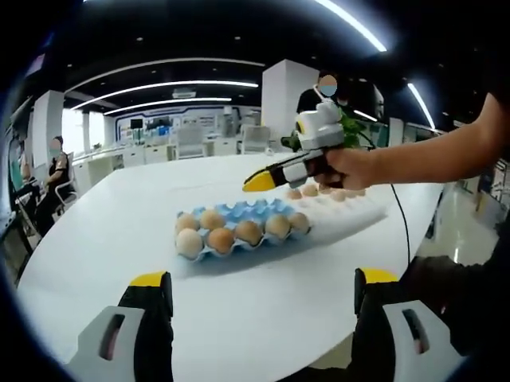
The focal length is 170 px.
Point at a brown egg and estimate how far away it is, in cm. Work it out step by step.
Pixel: (220, 239)
Opposite edges: (209, 234), (232, 245)
Size in pixels = √((232 - 209)² + (245 - 234)²) = 25 px
Real size ≈ 3.7 cm
Distance from the camera = focal length × real size / size in pixels = 170 × 3.7 / 25 = 25.2 cm
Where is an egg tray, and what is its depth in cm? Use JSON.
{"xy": [257, 212], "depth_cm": 34.4}
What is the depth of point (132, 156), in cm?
207.7
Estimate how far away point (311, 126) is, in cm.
23.7
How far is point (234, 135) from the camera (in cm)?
347.8
